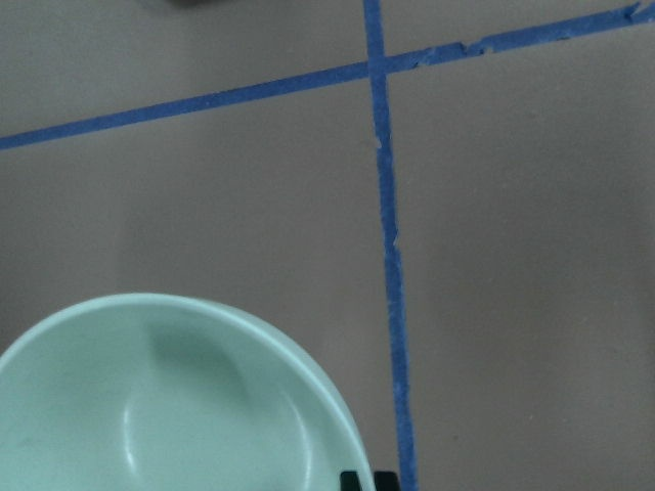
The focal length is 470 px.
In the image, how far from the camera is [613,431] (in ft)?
0.77

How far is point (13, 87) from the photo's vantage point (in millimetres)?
369

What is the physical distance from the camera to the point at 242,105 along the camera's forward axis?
0.30m

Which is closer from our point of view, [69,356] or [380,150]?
[69,356]

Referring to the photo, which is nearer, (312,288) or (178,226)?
(312,288)

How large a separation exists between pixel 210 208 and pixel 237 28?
11.8 centimetres

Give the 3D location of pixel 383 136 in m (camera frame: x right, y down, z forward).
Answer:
(0.032, -0.062, 0.274)

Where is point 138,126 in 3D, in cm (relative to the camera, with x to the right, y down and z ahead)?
(-13.3, -8.2, 33.0)

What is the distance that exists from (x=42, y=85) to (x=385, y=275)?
30.0cm

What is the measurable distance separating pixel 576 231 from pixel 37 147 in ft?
1.23

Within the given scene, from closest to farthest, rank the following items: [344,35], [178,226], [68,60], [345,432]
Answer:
[345,432]
[344,35]
[178,226]
[68,60]

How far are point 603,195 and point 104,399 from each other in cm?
24.9

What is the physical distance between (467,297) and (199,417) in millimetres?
150

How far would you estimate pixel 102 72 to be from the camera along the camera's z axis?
1.120 ft

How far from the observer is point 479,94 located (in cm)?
25.7

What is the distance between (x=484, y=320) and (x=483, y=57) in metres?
0.14

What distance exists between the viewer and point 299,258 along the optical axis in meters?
0.29

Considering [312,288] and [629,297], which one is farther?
[312,288]

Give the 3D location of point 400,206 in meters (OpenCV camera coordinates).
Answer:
(0.041, -0.022, 0.270)

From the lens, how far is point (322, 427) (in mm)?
186

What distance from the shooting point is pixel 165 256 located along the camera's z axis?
0.32 meters

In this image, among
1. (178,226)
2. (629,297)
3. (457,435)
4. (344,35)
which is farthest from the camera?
(178,226)

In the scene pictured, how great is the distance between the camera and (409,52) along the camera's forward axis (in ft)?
0.89
